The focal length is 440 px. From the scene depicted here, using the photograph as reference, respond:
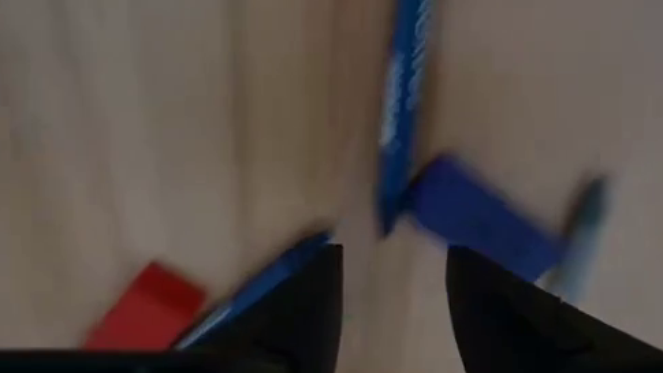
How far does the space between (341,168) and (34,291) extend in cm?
9.9

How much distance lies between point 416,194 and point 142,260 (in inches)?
3.19

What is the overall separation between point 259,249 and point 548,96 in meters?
0.091

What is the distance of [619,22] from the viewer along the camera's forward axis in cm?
10.7

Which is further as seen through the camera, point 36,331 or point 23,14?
point 36,331

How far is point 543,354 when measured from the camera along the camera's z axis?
0.060 metres

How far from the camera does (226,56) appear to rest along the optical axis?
0.109 metres

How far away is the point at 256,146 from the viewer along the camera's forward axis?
0.119 metres

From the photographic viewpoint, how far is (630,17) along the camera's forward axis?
10.6cm

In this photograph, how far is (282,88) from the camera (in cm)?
11.2

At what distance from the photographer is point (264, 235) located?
0.130m

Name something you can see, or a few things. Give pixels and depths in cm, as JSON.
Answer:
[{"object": "long blue crayon", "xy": [409, 79], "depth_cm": 10.9}, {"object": "thin grey pen", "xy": [580, 238], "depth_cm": 13.2}, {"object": "blue block", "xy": [483, 216], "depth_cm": 12.4}]

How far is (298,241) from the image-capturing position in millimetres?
131

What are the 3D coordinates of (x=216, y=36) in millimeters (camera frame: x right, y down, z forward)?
(-27, -36, 107)

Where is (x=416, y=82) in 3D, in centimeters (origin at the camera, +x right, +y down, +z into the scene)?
(2.1, -2.6, 11.0)

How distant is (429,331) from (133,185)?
0.103 metres

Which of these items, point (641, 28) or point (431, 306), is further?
point (431, 306)
